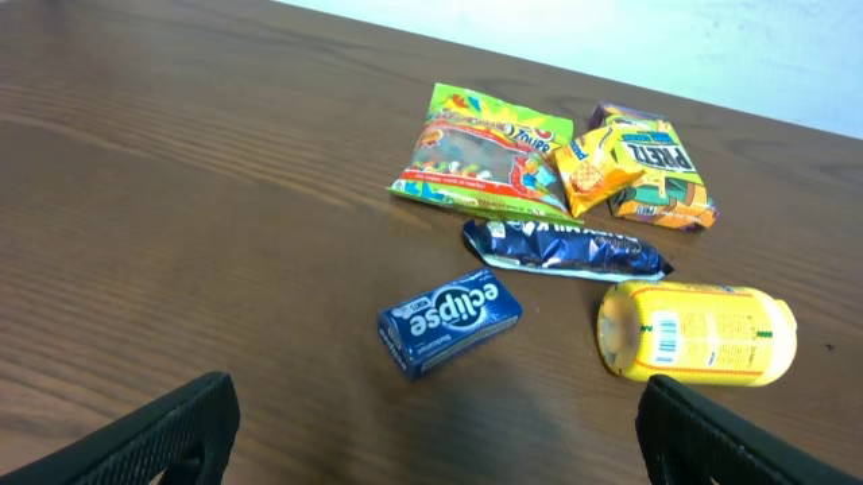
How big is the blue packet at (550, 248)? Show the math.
Actual size ≈ 14.4 cm
Edge pixels: (465, 239), (666, 262)
Size in the image = √((666 − 465)² + (262 − 239)²) = 202 px
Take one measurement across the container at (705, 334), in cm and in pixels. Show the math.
Actual size ≈ 5.4 cm
Edge pixels: (694, 383), (699, 285)
Size in the image = √((699 − 694)² + (383 − 285)²) = 98 px
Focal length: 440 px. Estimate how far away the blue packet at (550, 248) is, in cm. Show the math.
Depth = focal length × actual size / size in the image = 440 × 14.4 / 202 = 31.4 cm
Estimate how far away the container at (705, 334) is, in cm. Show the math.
Depth = focal length × actual size / size in the image = 440 × 5.4 / 98 = 24.2 cm
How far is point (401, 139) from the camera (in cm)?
40.1
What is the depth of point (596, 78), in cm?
56.0
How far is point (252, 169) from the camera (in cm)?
34.4
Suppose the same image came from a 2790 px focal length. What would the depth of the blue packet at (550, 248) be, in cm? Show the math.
Depth = focal length × actual size / size in the image = 2790 × 14.4 / 202 = 198.9 cm
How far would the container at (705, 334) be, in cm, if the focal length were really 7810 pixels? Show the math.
Depth = focal length × actual size / size in the image = 7810 × 5.4 / 98 = 430.3 cm
